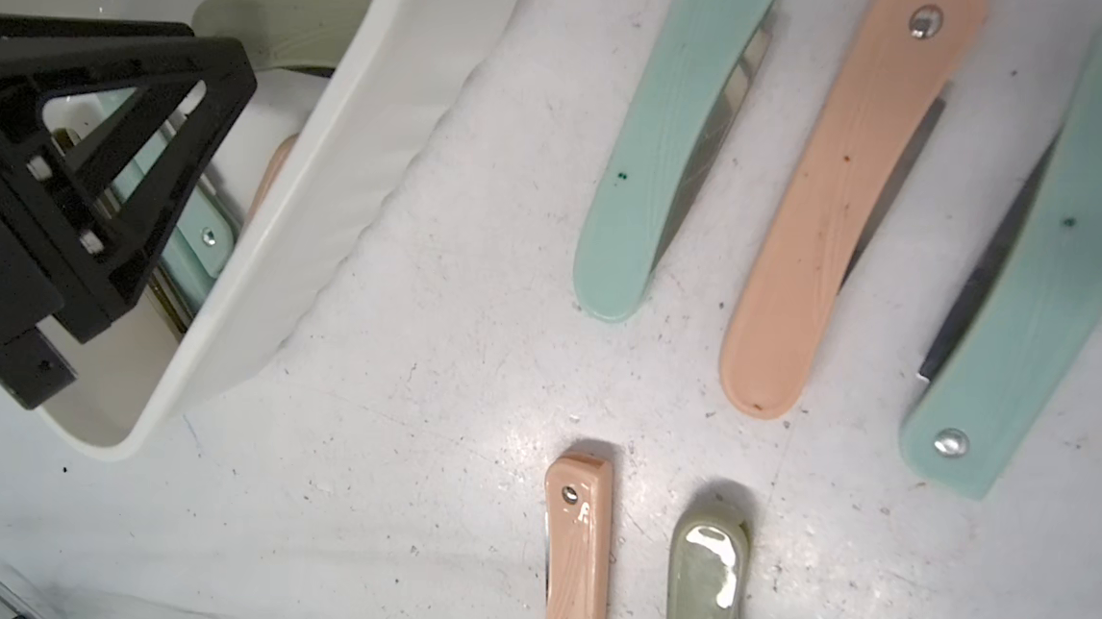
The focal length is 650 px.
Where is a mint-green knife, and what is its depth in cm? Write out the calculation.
Position in the image: (710, 46)
Endpoints: (636, 90), (727, 127)
Span in the image = sqrt((727 - 636)**2 + (127 - 90)**2) = 98 px
Real span ~ 2.4 cm
Distance from the camera = focal length * real span / span in the image = 650 * 2.4 / 98 = 15.9 cm
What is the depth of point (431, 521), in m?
0.250
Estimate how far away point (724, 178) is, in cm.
16.4
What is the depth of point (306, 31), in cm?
20.3
